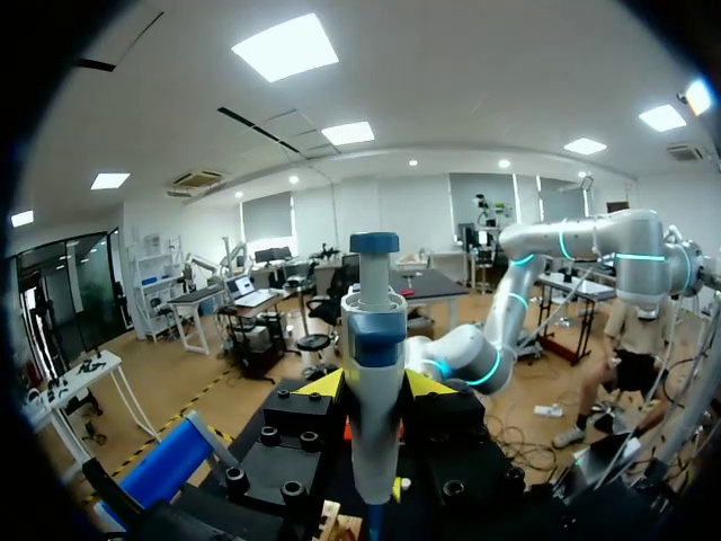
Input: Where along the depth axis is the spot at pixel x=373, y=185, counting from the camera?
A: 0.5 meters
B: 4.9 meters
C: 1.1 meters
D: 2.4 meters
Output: B
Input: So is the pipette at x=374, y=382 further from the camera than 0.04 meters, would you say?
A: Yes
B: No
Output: A
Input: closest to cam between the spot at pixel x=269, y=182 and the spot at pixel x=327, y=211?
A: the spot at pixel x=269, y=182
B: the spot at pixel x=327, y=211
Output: A
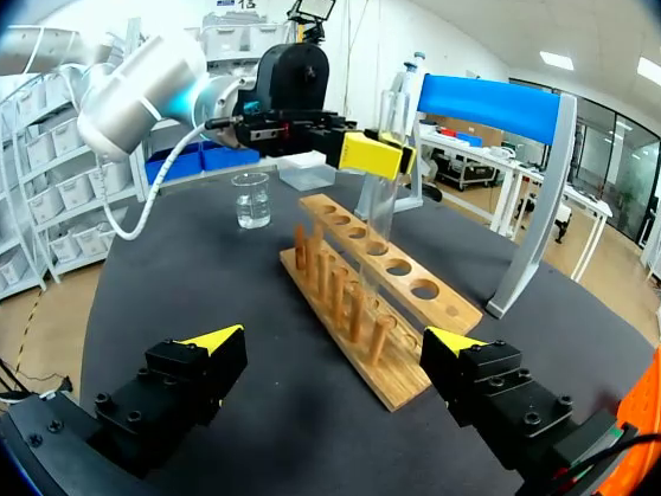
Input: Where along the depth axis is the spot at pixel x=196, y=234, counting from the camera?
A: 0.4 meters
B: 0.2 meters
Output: A
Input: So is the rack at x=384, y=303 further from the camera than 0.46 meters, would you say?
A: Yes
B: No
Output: B
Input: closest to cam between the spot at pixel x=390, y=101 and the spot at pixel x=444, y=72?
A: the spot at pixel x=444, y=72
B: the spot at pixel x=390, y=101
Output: B
